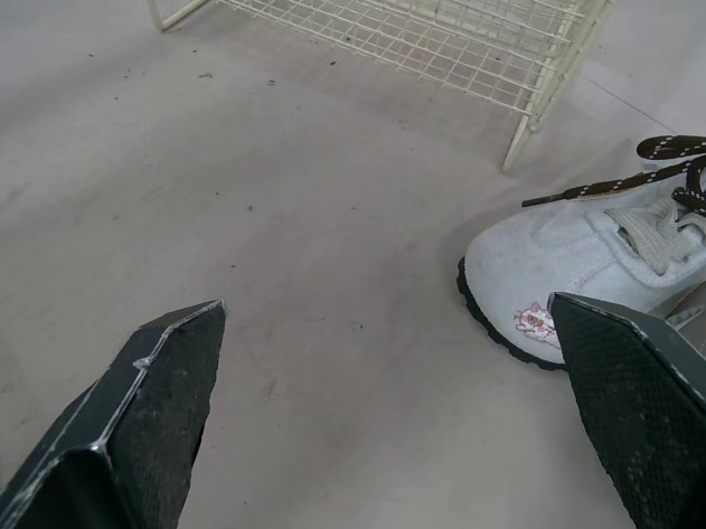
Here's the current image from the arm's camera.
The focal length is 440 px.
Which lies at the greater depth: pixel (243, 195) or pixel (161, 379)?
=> pixel (243, 195)
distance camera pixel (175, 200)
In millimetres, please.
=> 222 millimetres
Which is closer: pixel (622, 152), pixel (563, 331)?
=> pixel (563, 331)
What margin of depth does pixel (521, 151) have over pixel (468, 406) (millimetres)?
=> 67 millimetres
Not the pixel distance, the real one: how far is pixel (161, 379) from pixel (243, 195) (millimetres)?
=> 169 millimetres
